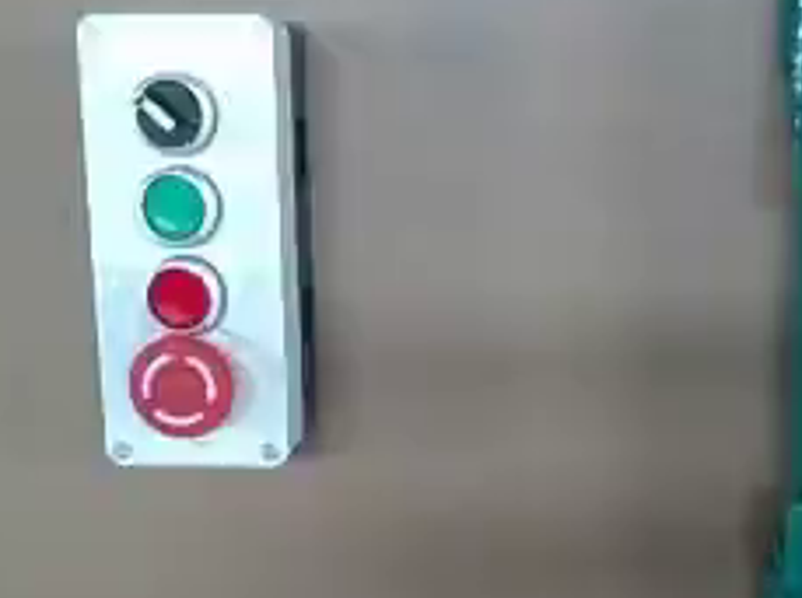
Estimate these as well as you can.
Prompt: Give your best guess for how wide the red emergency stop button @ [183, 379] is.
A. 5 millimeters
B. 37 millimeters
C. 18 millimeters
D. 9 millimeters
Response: B

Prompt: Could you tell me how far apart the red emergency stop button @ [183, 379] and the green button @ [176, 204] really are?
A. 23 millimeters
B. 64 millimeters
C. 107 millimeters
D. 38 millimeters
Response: B

